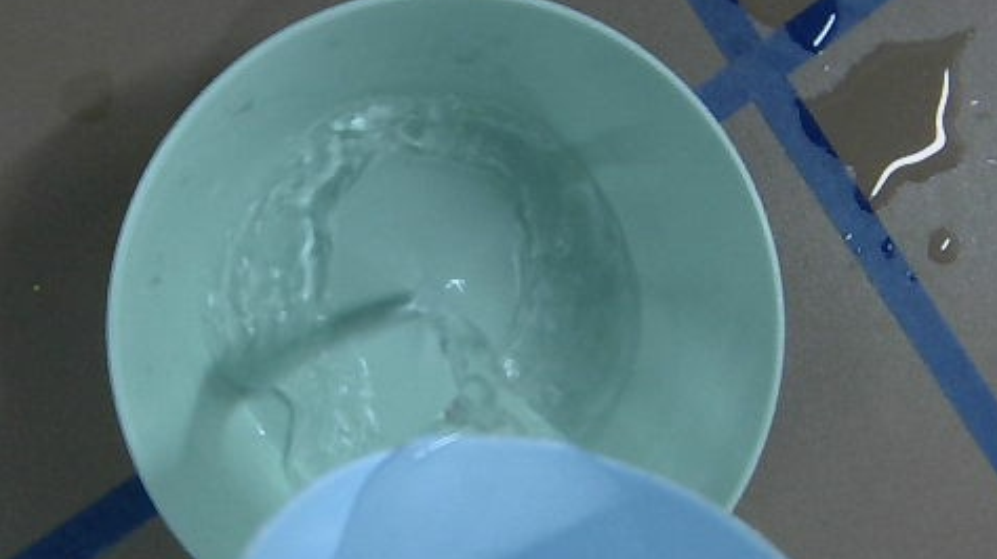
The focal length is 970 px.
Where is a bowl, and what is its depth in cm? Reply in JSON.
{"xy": [446, 209], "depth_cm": 21.2}
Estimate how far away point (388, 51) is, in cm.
18.3
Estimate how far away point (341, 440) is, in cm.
21.0
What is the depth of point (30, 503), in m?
0.205
